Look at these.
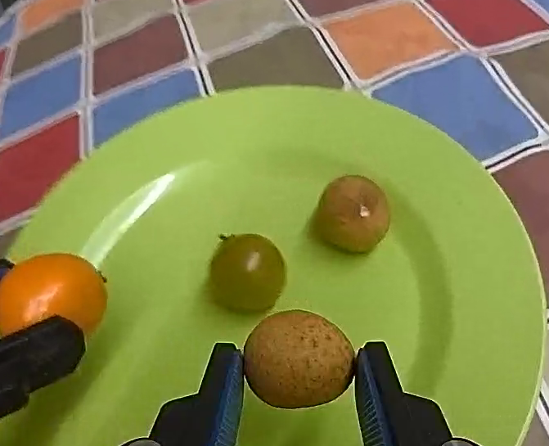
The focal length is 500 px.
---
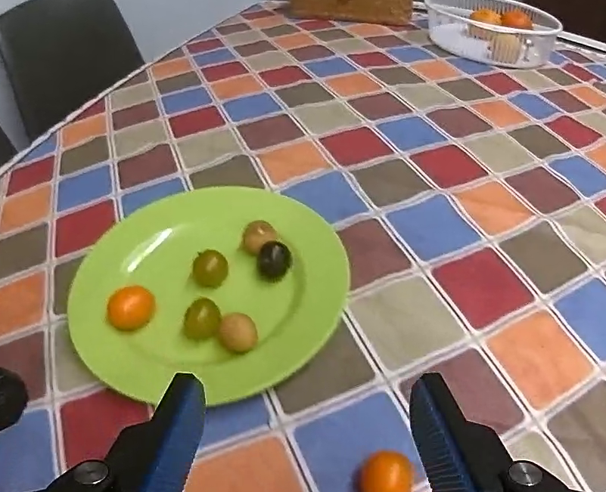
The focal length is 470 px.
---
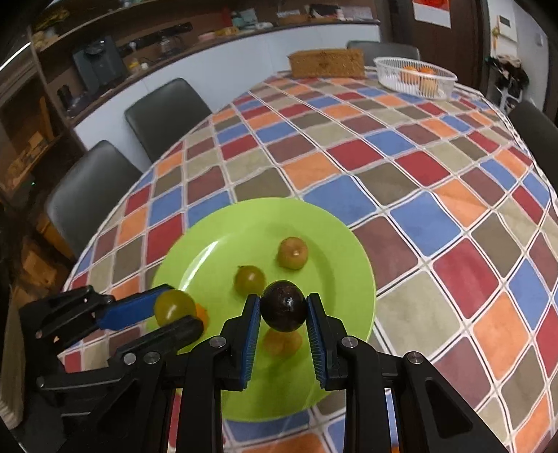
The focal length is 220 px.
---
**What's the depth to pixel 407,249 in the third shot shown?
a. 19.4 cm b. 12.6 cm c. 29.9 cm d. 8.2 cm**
a

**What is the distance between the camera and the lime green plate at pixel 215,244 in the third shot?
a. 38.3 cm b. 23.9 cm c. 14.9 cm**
b

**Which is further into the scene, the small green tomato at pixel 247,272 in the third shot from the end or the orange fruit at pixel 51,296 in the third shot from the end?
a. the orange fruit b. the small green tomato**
b

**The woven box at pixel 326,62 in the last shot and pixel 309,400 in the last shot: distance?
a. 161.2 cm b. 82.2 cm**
b

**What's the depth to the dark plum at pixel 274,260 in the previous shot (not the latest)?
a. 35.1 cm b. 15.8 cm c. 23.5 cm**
a

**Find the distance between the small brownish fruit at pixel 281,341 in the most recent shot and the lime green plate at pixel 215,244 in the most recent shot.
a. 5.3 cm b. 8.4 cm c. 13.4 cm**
c

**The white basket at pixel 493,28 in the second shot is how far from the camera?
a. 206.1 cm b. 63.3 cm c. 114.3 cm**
b

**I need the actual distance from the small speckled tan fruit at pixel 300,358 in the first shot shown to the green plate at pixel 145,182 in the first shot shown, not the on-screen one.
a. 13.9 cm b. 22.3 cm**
a

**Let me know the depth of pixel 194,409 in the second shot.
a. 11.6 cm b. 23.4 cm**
a

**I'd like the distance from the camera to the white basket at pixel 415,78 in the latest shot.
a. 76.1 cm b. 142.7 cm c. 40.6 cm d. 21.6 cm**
c

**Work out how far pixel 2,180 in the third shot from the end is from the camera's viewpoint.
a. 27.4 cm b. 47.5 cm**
a

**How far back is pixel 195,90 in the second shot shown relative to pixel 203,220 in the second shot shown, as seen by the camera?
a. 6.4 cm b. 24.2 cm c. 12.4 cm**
b

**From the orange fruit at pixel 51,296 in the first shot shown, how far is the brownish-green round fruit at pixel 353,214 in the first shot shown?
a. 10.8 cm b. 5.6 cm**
a

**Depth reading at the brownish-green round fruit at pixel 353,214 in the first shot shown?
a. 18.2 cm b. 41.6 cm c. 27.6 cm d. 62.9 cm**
a

